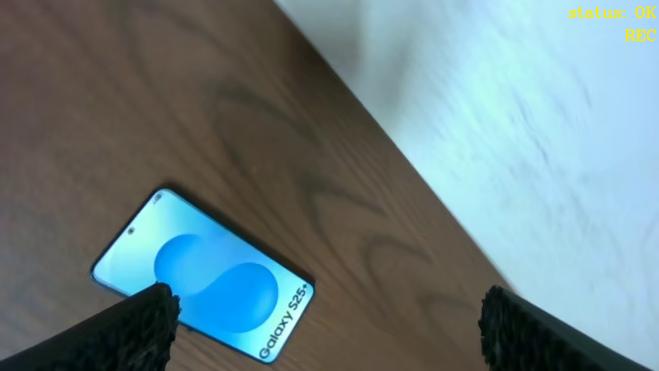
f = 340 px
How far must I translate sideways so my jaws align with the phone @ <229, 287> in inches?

That's 3.1in to the left.

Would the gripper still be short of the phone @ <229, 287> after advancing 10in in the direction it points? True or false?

False

